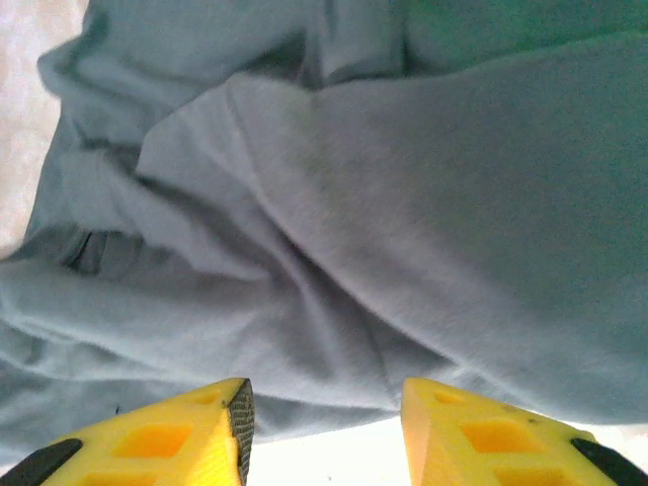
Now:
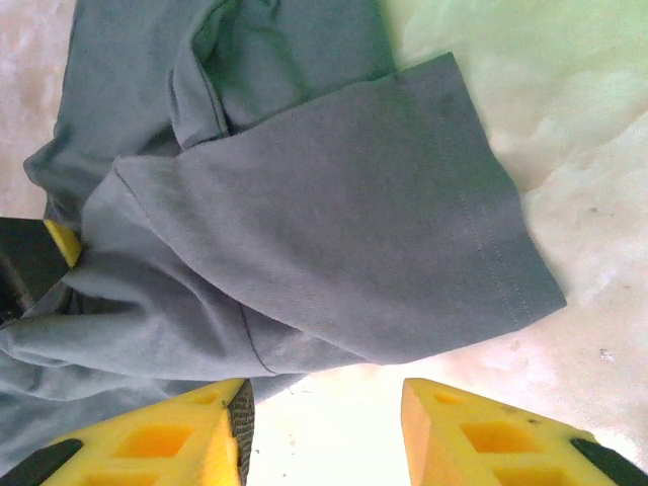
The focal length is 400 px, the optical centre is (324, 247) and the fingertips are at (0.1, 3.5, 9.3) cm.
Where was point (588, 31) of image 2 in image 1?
out of view
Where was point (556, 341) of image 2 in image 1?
out of view
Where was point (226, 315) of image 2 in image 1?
[346, 325]
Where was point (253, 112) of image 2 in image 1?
[452, 47]
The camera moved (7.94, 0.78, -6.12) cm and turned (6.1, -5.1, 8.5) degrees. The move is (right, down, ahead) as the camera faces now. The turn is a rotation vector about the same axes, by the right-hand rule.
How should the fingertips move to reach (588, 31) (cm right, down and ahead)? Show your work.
Match in image 1: out of view, so can't triangulate
Estimated depth ≈ 15.9 cm
Right of the camera ≈ 10.7 cm
Down from the camera ≈ -8.7 cm
Offset = (right, down, depth) − fingertips = (10.7, -8.7, 15.9) − (0.1, 3.5, 9.3) = (10.6, -12.2, 6.6) cm
Would closing now pinch that exact spot? no
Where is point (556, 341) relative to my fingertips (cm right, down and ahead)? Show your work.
Match in image 1: out of view, so can't triangulate
Estimated depth ≈ 16.9 cm
Right of the camera = (x − centre x) × depth ÷ focal length = (556 − 324) × 16.9 ÷ 400 = 9.8 cm
Down from the camera = (y − centre y) × depth ÷ focal length = (341 − 247) × 16.9 ÷ 400 = 4.0 cm
Offset = (right, down, depth) − fingertips = (9.8, 4.0, 16.9) − (0.1, 3.5, 9.3) = (9.7, 0.5, 7.6) cm
Would closing now pinch that exact spot? no
